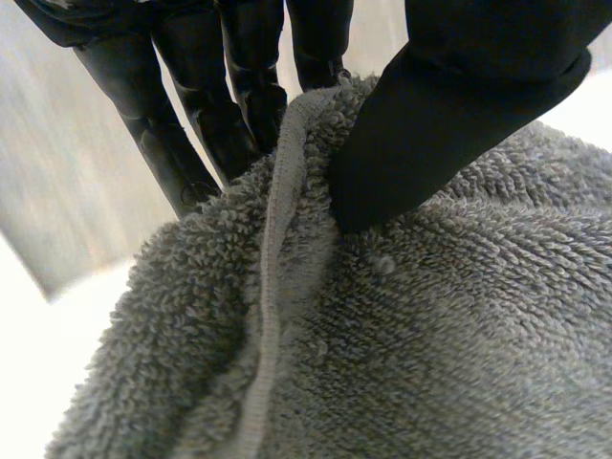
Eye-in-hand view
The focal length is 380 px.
The distance from the camera to pixel x=4, y=348 comes out to 45.8 centimeters.
The distance from the camera to pixel x=54, y=341 comes out to 43.4 centimeters.
The distance from the camera to pixel x=112, y=289 comes out to 52.3 centimeters.
The distance from the camera to pixel x=68, y=100 comes out to 52.8 centimeters.
The distance from the camera to pixel x=134, y=178 comes out to 58.1 centimeters.
